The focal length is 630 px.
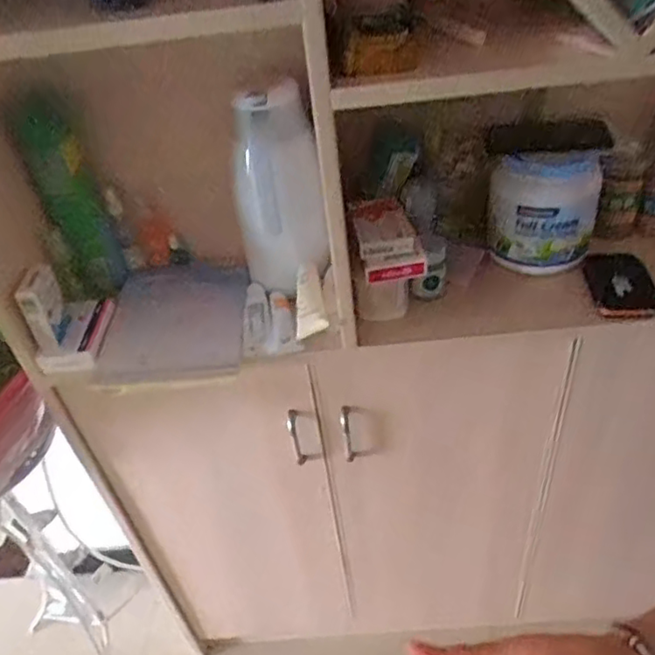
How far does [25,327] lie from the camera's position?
77.4 centimetres

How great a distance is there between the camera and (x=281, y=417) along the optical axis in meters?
0.912

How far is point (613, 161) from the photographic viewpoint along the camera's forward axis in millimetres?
818

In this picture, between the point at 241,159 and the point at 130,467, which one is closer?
the point at 241,159

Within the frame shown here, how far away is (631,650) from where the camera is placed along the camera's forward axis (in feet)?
1.054

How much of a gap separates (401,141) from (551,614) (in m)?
1.100

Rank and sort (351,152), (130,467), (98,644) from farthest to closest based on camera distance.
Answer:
(98,644) > (130,467) > (351,152)

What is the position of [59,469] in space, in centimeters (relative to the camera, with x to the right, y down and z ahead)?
(-49.9, 26.3, 115.2)

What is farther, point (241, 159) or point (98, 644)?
point (98, 644)

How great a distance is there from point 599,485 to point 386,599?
511mm

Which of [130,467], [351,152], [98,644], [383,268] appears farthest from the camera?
[98,644]

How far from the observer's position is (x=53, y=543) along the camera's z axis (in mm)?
1370

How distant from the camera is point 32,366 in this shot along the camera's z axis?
801 millimetres

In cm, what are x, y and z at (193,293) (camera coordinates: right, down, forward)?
(-18.6, -4.7, 87.5)

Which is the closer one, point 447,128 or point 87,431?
point 447,128

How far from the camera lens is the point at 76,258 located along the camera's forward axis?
0.874 metres

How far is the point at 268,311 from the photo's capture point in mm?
852

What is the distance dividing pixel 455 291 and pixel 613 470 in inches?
19.05

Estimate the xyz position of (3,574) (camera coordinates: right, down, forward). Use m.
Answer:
(-0.844, 0.643, 1.595)

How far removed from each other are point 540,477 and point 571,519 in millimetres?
141

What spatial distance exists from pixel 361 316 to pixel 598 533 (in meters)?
0.715

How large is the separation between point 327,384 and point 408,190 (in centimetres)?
28.0

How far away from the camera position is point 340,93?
0.591 m
